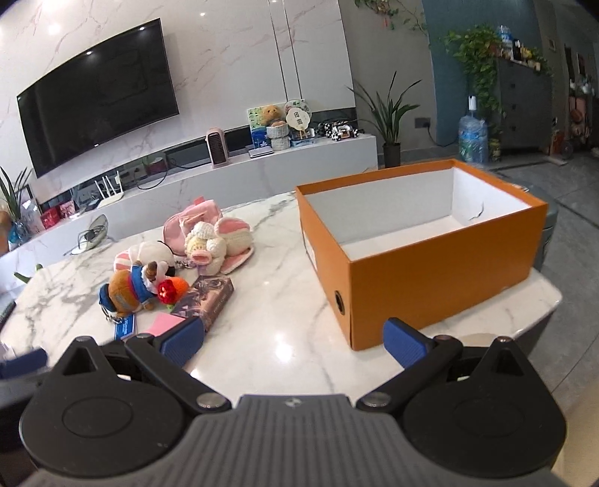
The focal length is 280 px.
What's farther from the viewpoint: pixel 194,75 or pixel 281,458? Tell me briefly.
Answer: Between pixel 194,75 and pixel 281,458, the one lying at greater depth is pixel 194,75.
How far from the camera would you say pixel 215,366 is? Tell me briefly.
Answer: The depth of pixel 215,366 is 0.295 meters.
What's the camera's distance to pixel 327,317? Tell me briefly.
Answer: The distance between the lens and pixel 327,317 is 0.335 meters.
